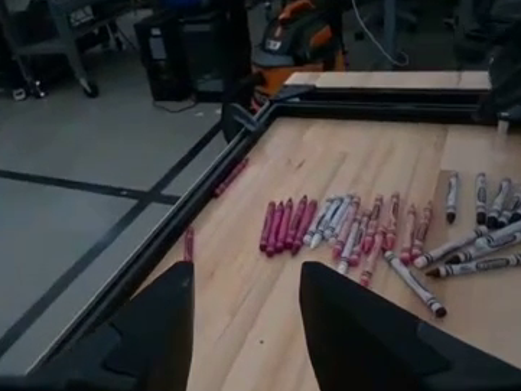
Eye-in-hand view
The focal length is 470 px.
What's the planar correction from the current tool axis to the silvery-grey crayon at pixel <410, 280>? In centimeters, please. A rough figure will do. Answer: 16cm to the right and 15cm down.
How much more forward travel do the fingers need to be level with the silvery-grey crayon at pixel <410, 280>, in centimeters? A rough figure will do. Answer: 26cm.
